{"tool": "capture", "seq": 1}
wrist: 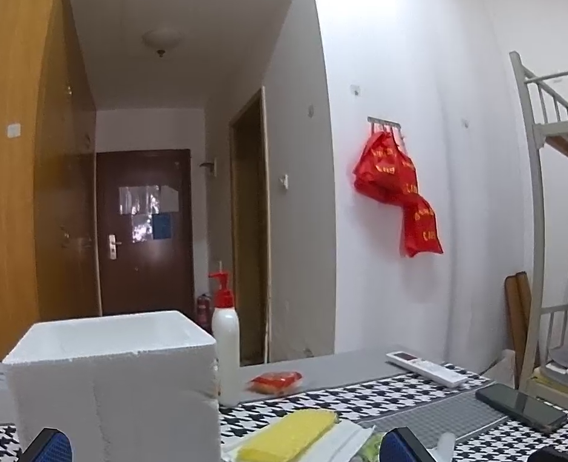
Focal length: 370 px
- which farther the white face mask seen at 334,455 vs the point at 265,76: The point at 265,76.
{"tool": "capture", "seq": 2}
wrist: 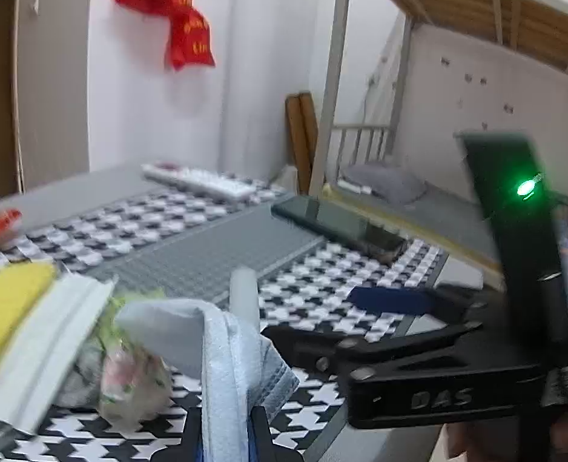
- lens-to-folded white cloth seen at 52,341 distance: 0.6 ft.
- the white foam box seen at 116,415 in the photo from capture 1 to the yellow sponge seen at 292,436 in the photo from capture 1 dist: 0.7 ft.
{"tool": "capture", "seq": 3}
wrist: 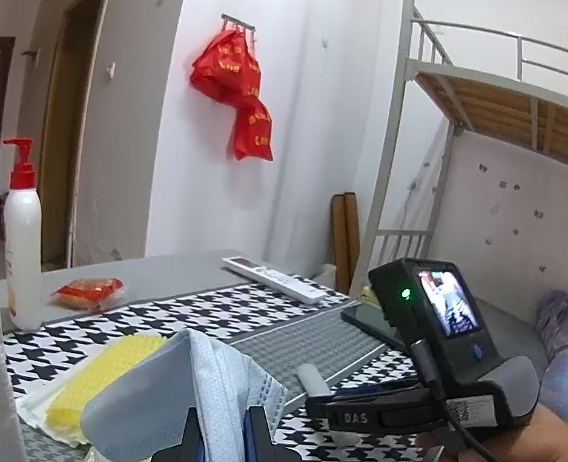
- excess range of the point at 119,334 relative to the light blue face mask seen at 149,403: 0.7 ft.
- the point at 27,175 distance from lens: 1.0 ft.
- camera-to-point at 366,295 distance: 5.4 ft.
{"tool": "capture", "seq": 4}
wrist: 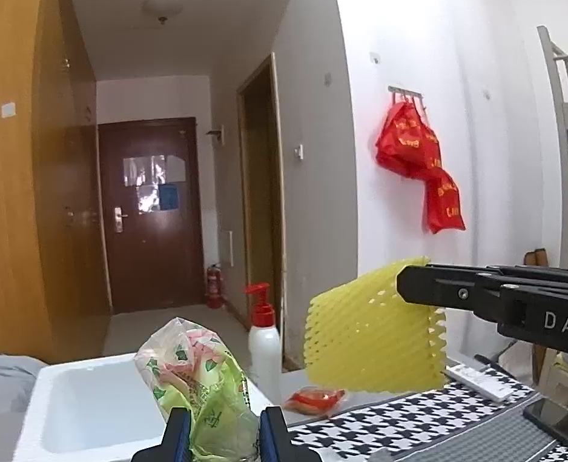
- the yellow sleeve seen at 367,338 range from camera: 0.7 ft.
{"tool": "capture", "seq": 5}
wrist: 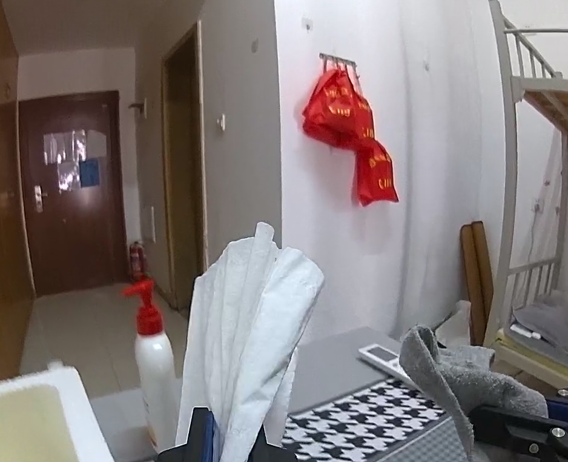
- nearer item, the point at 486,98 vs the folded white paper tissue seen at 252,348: The folded white paper tissue seen at 252,348.
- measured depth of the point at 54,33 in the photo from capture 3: 7.5 ft.
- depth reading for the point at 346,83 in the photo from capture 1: 5.6 ft.
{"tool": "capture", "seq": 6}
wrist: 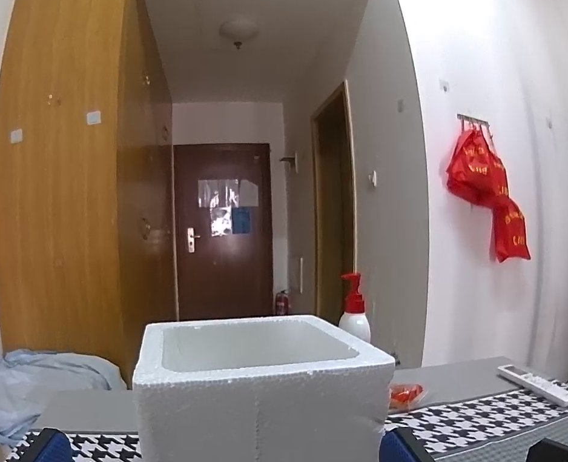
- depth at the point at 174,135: 12.8 ft.
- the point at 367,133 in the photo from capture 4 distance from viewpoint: 5.1 ft.
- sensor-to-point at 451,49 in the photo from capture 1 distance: 6.8 ft.
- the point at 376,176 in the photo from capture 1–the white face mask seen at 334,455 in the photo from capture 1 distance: 4.6 ft.
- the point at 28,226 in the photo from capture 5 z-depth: 10.0 ft.
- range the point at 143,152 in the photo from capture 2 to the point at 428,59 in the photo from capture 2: 5.7 ft.
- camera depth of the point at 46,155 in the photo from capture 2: 5.0 ft.
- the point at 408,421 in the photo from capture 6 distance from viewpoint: 1.5 ft.
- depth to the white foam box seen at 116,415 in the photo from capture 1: 0.8 ft.
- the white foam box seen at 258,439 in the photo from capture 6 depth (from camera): 0.7 ft.
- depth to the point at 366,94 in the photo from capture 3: 8.2 ft.
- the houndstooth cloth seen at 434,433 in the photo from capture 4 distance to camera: 1.4 ft.
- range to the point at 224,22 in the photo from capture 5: 5.7 ft.
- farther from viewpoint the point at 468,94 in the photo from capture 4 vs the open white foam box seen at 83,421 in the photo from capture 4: The point at 468,94 in the photo from capture 4.
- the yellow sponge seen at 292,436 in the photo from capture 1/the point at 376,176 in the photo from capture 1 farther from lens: The point at 376,176 in the photo from capture 1.
